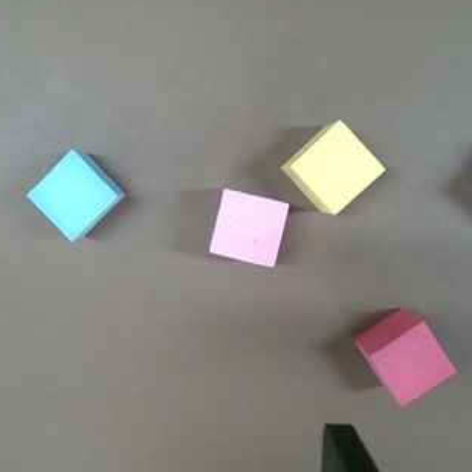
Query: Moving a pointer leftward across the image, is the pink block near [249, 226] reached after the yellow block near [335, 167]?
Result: yes
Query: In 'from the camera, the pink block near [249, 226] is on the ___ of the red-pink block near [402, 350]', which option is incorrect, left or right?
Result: right
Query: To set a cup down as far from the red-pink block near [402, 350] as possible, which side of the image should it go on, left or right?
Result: left
